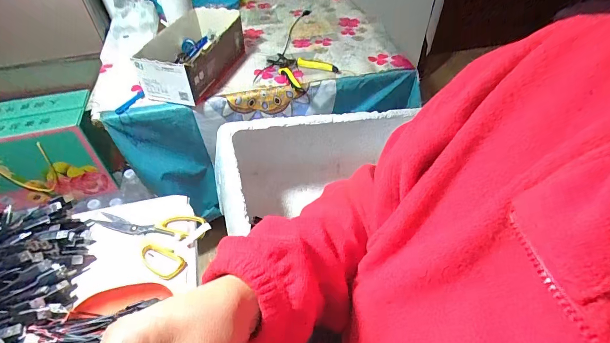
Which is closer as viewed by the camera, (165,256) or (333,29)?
(165,256)

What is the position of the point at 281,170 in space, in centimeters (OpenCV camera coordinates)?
(-6.1, -0.3, 86.5)

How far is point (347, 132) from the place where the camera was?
0.752 meters

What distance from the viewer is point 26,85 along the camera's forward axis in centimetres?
85.8

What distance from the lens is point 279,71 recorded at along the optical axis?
2.498ft

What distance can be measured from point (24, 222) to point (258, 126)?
1.279 feet

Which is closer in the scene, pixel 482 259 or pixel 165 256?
pixel 482 259

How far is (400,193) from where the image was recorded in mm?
281

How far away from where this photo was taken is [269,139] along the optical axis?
2.292 ft

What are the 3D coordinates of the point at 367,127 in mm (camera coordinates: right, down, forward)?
(139, -98, 752)

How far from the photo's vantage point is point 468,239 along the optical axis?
21.2 centimetres

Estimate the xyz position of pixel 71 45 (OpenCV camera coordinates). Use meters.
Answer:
(-0.589, -0.318, 0.826)

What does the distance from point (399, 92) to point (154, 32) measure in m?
0.616

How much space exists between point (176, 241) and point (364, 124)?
0.458 m

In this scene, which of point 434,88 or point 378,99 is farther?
point 434,88

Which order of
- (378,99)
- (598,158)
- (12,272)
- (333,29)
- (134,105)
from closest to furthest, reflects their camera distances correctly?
(598,158), (12,272), (134,105), (378,99), (333,29)

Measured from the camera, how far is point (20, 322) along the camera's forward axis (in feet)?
1.235

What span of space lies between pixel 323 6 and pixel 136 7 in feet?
1.765

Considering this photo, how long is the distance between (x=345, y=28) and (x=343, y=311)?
80.6 cm

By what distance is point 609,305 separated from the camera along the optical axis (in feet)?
0.481

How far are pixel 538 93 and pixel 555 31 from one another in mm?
48

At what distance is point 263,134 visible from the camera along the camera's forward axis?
673 millimetres

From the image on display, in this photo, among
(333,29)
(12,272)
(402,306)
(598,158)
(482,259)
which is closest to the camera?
(598,158)
